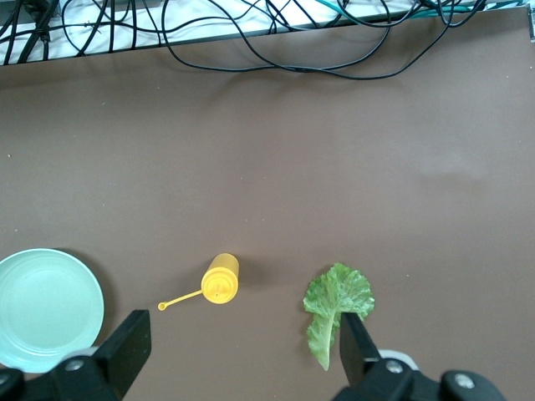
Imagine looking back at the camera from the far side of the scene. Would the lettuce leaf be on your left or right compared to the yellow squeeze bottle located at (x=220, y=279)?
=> Left.
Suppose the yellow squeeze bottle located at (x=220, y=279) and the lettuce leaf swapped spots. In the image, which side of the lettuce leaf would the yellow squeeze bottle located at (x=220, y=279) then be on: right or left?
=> Right.
